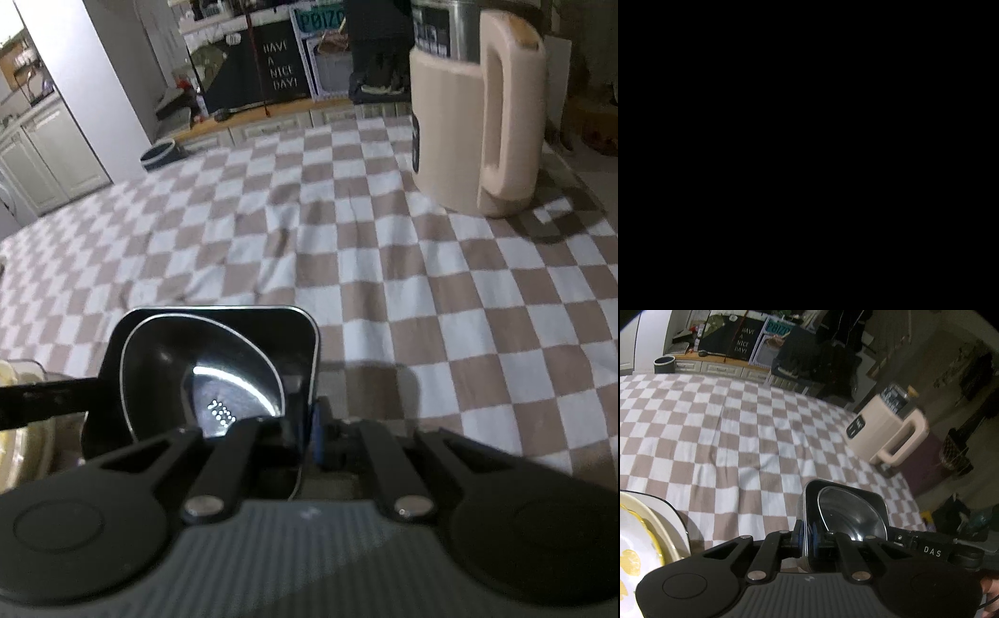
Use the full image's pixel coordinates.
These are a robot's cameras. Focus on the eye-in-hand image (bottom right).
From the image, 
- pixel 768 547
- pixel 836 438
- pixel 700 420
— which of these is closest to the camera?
pixel 768 547

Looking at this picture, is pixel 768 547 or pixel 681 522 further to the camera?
pixel 681 522

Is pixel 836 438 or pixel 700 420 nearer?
pixel 700 420

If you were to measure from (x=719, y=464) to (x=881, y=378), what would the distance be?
2319 millimetres

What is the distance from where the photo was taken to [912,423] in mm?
324

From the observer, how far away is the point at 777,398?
1.345 ft

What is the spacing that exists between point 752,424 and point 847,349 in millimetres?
1726

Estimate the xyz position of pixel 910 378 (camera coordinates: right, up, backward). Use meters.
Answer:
(1.281, 1.315, -1.678)

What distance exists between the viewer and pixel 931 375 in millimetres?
1357

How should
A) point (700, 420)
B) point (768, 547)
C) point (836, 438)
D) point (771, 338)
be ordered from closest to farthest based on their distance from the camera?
point (768, 547)
point (700, 420)
point (836, 438)
point (771, 338)

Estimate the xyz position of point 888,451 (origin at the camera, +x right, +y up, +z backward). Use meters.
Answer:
(0.193, 0.078, -0.397)

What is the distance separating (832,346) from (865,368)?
548mm

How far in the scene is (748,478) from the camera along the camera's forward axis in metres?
0.256

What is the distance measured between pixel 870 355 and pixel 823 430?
1849 millimetres

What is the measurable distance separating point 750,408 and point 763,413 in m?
0.032

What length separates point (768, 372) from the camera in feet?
5.032

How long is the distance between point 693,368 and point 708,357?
0.640 feet

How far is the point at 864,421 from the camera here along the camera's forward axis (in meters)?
0.396

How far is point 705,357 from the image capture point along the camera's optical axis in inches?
47.60

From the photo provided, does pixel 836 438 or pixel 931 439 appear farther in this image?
pixel 931 439

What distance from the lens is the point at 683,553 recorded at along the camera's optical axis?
0.463ft

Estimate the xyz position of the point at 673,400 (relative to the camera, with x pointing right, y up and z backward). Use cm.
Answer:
(-27.5, 16.8, -25.2)

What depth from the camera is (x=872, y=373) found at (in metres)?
1.763
